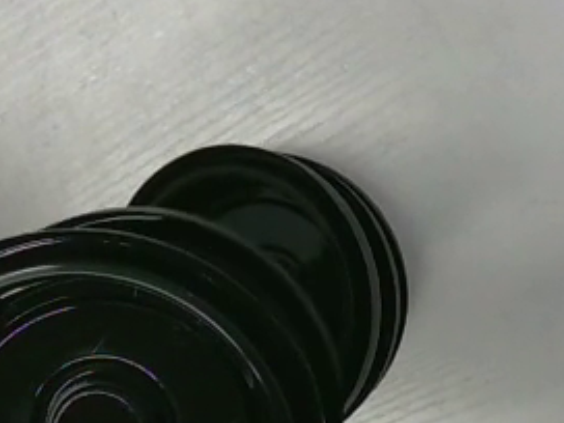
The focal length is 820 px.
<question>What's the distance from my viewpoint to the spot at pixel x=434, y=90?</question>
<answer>10.3 inches</answer>
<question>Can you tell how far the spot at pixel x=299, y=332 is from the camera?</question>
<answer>5.9 inches</answer>
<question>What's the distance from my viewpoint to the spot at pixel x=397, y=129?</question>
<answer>10.4 inches</answer>
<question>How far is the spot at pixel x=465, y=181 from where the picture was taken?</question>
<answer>10.3 inches</answer>
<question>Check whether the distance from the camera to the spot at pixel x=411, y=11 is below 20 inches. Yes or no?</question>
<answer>yes</answer>
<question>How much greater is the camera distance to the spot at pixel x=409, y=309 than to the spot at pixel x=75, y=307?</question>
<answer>4.7 inches</answer>
